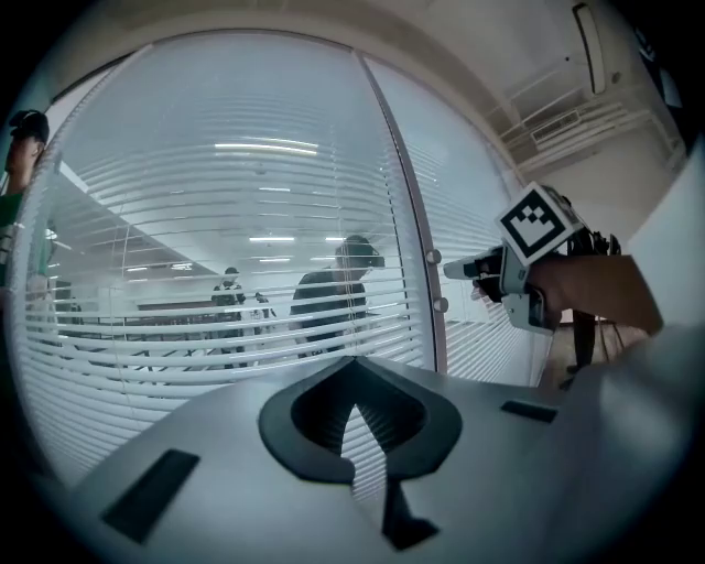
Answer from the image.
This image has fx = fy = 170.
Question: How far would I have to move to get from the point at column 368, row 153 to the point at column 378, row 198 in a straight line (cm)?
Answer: approx. 11.7 centimetres

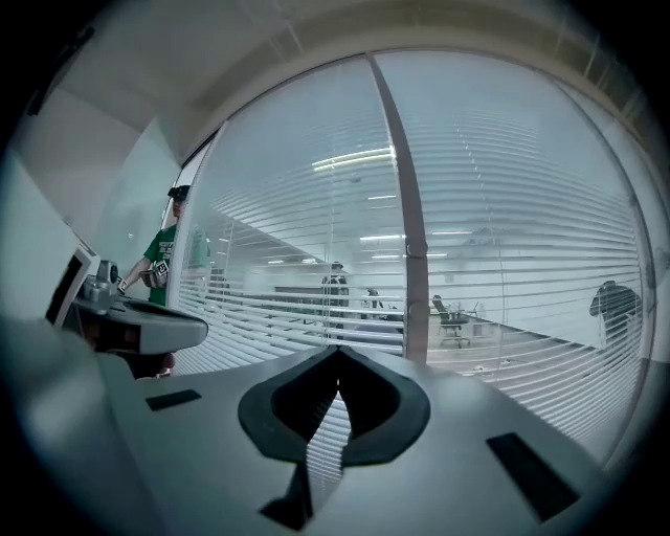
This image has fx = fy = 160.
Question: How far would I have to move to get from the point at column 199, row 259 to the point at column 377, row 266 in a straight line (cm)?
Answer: approx. 64.2 centimetres

